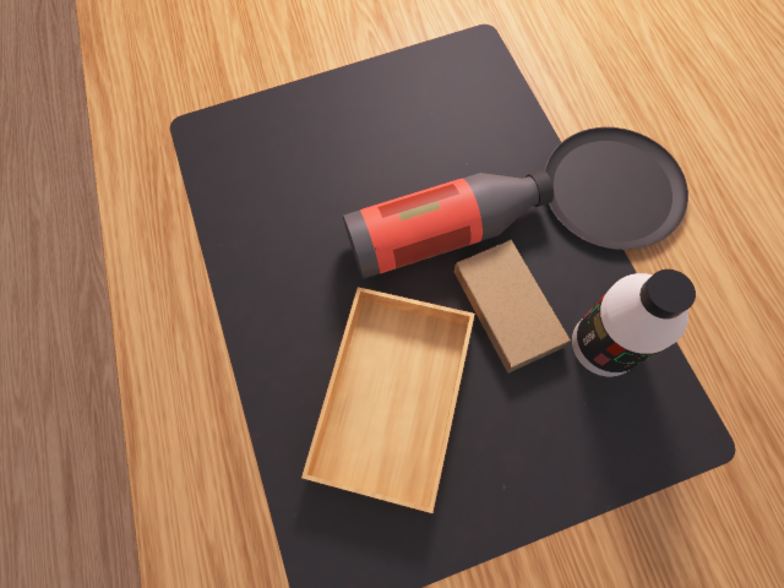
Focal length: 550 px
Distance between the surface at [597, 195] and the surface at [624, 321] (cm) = 18
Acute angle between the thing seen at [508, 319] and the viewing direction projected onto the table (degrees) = 20
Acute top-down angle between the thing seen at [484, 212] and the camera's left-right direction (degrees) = 19
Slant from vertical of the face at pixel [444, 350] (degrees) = 90
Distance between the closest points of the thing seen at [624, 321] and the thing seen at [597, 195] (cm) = 6
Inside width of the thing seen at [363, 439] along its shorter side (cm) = 9
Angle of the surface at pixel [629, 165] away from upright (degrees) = 90
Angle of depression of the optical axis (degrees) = 69
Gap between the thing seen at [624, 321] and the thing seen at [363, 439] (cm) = 9
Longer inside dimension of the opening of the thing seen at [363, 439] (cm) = 15
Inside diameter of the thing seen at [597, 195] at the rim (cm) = 13
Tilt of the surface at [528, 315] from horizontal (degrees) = 0
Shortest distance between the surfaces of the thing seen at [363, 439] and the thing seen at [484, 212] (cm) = 1
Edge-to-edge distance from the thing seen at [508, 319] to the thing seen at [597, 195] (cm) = 5
